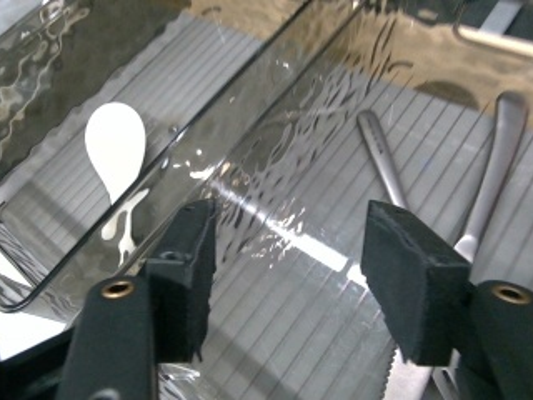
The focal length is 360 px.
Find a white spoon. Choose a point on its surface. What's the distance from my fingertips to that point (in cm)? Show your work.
Where the fingertips would meet: pixel (283, 221), depth: about 11.2 cm
White spoon: pixel (115, 140), depth: about 24.9 cm
Forward = object depth - fingertip depth = 24.9 - 11.2 = 13.7 cm
Right of the fingertips: about -10.4 cm
Down from the fingertips: about -4.7 cm
Distance = sqrt(forward^2 + right^2 + down^2) = sqrt(13.7^2 + (-10.4)^2 + (-4.7)^2) = 17.8 cm
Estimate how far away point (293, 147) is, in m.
0.201
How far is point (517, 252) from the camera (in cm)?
18.3
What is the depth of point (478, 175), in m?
0.206
